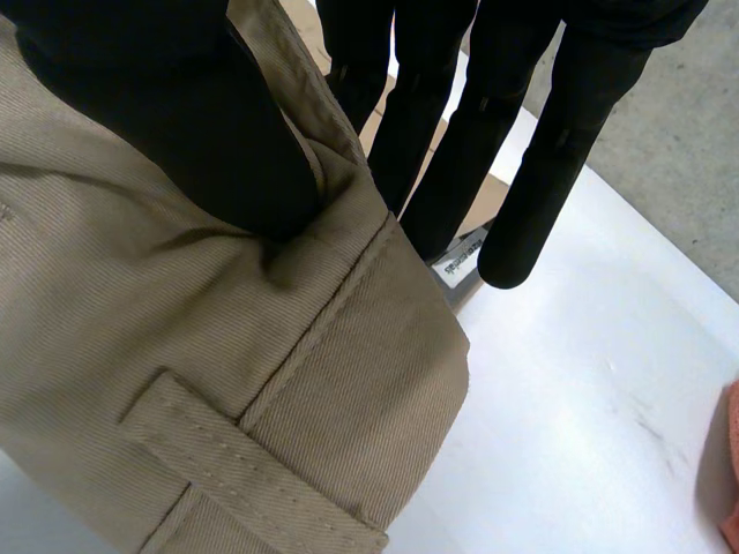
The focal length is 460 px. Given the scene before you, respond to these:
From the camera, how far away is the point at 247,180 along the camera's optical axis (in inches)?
3.07

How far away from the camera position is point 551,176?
0.404ft

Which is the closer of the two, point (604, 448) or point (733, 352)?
point (604, 448)

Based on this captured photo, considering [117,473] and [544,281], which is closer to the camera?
[117,473]

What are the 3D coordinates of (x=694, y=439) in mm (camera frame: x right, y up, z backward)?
(200, -101, -274)

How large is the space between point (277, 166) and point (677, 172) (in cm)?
60.3

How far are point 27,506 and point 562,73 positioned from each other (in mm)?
167

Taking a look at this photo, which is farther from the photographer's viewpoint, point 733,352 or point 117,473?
point 733,352

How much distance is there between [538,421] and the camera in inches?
8.42

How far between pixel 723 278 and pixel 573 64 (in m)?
0.574

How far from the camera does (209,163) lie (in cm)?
7.3

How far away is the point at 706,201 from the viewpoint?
0.525 meters

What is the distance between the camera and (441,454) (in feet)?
0.574

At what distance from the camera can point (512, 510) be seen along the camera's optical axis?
0.174 m

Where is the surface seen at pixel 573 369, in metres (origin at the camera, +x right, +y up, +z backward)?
(0.117, -0.055, -0.256)

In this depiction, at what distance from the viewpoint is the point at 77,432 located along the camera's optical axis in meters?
0.079

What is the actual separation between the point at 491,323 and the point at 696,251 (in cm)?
45.0

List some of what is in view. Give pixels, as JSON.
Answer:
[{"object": "waistband", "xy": [360, 346]}]
